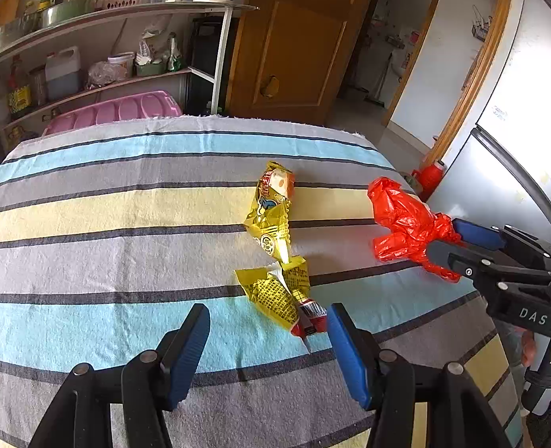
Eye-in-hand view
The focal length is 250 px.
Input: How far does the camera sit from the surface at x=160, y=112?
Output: About 701 mm.
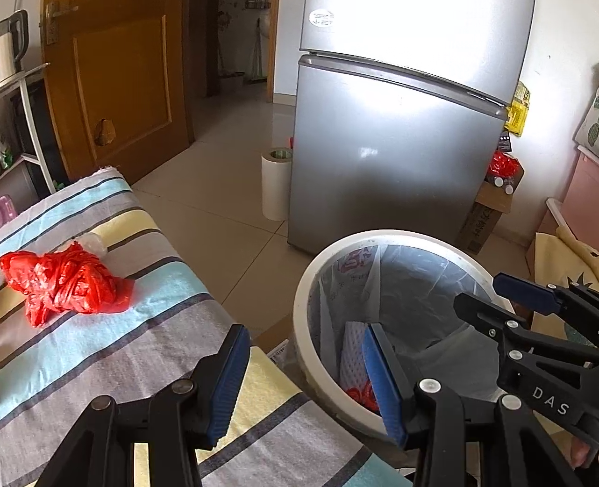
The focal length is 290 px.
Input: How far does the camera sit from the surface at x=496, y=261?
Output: About 992 mm.
